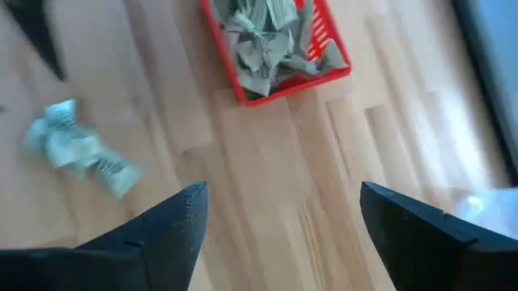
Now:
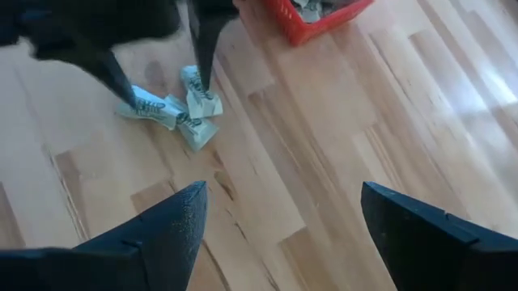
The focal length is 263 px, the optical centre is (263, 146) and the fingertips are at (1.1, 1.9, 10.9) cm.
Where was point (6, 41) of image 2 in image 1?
out of view
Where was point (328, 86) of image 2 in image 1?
[269, 153]
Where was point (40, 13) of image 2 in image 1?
out of view
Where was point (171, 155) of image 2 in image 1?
[79, 208]
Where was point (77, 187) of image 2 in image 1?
out of view
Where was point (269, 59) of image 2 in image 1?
[213, 112]
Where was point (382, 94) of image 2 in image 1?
[323, 169]
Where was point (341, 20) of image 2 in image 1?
[298, 90]
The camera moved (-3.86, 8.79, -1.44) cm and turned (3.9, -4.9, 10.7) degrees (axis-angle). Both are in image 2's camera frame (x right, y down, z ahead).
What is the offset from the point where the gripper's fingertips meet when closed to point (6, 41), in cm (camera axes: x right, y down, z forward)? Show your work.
Same point in image 1: out of view, so can't triangulate
Estimated depth: about 14.4 cm
Right of the camera = (x - centre x) * depth / focal length = (6 - 263) * 14.4 / 263 = -14.1 cm
Down from the camera = (y - centre y) * depth / focal length = (41 - 146) * 14.4 / 263 = -5.7 cm
Offset = (right, down, depth) - fingertips = (-14.1, -5.7, 14.4) - (1.1, 1.9, 10.9) = (-15.2, -7.6, 3.5) cm
Would closing now pinch that exact spot? no
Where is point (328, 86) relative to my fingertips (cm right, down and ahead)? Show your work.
Same point in image 1: (269, 153)
Lens distortion: small
With the camera's turn undone = (269, 153) rotated by (-3.9, 4.9, -10.7) degrees = (294, 168)
Disparity in y = 168 - 86 = 82 px
Pixels from centre = 168 - 146 = 22 px
Depth = (focal length * move down - pixels from centre * move ahead) / disparity = (263 * 8.79 - 22 * (-1.44)) / 82 = (2311.77 - (-31.68)) / 82 = 2343.45 / 82 = 28.6 cm
Right of the camera = (x - centre x) * depth / focal length = (328 - 263) * 28.6 / 263 = 7.1 cm
Down from the camera = (y - centre y) * depth / focal length = (86 - 146) * 28.6 / 263 = -6.5 cm
Offset = (right, down, depth) - fingertips = (7.1, -6.5, 28.6) - (1.1, 1.9, 10.9) = (6.0, -8.4, 17.7) cm
Would closing now pinch that exact spot? no
